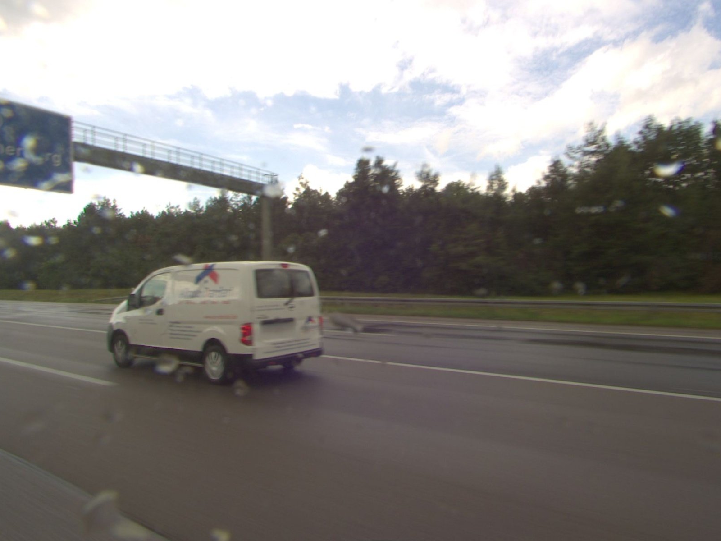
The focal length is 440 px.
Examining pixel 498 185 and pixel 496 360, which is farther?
pixel 498 185

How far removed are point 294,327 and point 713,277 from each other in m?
31.5

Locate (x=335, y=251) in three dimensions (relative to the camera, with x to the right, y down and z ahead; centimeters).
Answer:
(-196, -144, 3545)

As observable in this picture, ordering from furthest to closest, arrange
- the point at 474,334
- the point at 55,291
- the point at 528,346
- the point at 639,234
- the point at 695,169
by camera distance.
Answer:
the point at 55,291
the point at 695,169
the point at 639,234
the point at 474,334
the point at 528,346

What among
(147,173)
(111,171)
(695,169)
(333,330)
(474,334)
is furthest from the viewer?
(695,169)

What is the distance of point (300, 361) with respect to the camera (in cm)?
581

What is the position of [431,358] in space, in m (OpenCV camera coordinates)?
(1.46, 1.74, 8.98)

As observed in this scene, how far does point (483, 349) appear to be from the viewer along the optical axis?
9.99 metres

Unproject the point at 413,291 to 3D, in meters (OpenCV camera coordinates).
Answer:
(3.68, 1.39, 30.37)

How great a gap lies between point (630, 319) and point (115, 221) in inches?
923

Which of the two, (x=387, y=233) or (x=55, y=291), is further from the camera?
(x=55, y=291)

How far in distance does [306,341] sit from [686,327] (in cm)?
1431

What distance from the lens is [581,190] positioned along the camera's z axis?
31126mm

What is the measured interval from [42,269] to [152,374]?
142ft

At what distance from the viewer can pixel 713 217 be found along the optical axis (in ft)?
91.7

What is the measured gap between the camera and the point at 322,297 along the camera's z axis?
7.35 meters

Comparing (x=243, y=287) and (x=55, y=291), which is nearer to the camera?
(x=243, y=287)

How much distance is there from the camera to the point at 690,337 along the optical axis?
11719 millimetres

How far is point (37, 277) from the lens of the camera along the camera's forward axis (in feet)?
138

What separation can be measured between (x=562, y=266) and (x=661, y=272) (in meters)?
6.28

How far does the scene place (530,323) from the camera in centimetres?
1680

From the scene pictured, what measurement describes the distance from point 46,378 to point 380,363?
5.65 meters

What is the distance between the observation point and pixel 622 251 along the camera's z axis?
28477mm
